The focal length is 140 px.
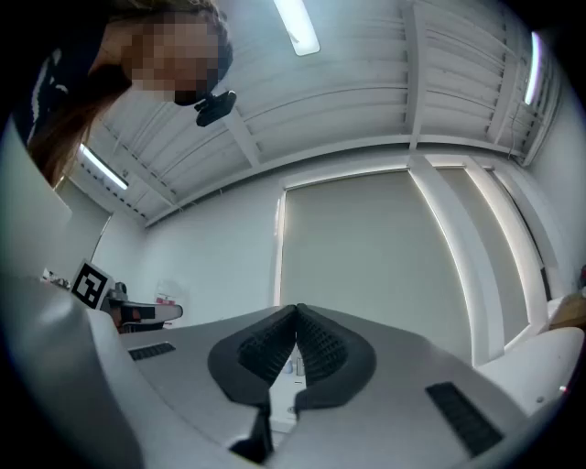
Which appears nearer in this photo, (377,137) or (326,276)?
(326,276)

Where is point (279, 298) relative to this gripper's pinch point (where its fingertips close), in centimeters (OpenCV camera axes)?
(-12.2, 50.1, 103.1)

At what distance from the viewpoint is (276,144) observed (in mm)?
1592

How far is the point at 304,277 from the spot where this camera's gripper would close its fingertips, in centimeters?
111.5

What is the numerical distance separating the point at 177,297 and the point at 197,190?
67.37 inches

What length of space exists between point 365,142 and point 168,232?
354.2 cm

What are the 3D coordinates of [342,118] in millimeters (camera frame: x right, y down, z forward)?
(562, -1348, 1288)

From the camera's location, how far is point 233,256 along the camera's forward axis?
4.291ft

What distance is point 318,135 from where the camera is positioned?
58.44 inches

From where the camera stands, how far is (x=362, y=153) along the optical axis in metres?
1.496

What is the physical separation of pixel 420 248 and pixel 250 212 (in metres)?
1.758

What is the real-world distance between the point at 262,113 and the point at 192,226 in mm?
1853

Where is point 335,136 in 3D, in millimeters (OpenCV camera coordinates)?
(511, -1226, 1479)

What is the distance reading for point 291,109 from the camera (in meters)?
1.230

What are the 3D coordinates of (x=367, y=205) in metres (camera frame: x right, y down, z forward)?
(0.763, -0.300, 1.335)

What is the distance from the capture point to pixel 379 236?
1.142 m

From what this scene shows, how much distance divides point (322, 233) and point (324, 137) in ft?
3.980

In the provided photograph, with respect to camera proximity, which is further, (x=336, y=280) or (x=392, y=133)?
(x=392, y=133)

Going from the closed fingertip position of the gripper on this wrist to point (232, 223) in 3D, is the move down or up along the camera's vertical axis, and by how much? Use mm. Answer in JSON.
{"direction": "up", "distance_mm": 177}

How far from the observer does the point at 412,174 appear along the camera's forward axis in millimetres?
1337

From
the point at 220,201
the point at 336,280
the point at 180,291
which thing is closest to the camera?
the point at 336,280

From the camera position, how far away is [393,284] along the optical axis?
91.9 cm

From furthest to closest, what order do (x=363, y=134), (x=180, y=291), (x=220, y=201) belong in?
(x=220, y=201)
(x=363, y=134)
(x=180, y=291)

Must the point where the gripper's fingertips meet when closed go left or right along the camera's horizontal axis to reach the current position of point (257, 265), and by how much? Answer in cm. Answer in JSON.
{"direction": "left", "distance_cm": 31.6}

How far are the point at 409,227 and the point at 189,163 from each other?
9.718 feet

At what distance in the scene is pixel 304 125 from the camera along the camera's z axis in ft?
4.566

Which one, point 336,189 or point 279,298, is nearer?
point 279,298
